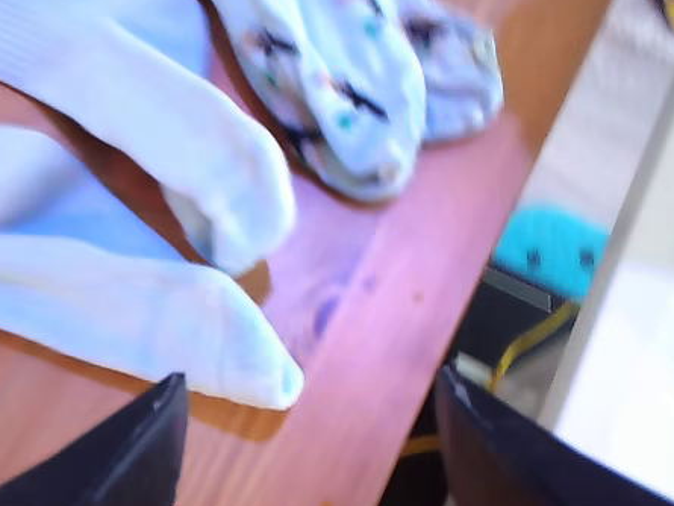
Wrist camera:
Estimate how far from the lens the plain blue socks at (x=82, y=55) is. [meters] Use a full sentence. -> Seen from the camera, the plain blue socks at (x=82, y=55) lies at a depth of 0.243 m.
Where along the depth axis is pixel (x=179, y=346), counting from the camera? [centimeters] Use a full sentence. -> The depth of pixel (x=179, y=346) is 22.4 cm.
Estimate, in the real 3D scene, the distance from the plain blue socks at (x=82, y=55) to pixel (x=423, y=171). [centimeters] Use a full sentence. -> A string stretched from the plain blue socks at (x=82, y=55) to pixel (x=423, y=171) would measure 13.2 cm.
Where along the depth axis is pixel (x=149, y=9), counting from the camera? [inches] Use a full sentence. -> Pixel (x=149, y=9) is at a depth of 9.8 in.
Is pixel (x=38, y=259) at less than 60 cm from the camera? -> yes
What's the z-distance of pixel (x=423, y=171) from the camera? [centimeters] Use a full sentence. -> The distance from the camera to pixel (x=423, y=171) is 25.6 cm.
